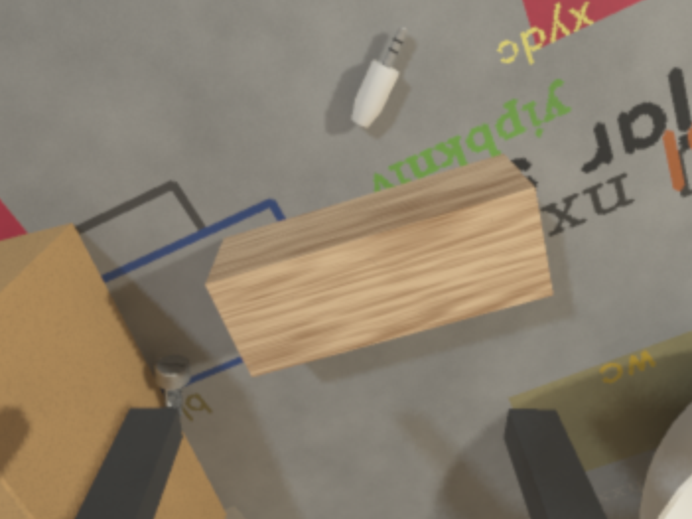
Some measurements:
[request] Taking the block seen at (383,265) as the reference, how far behind it is the spot at (519,326) in depth, in mm? Answer in JSON.
[reply] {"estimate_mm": 59}
[request] In this image, which is closer: the plug seen at (377,83) or the bolt seen at (172,379)? Answer in JSON.
[reply] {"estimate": "plug"}
[request] i need the depth for the spot at (578,107)
[mm] Answer in JSON.
[reply] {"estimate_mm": 206}
[request] Depth of the spot at (340,150) from the viewer, in mm? Answer in JSON.
[reply] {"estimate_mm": 213}
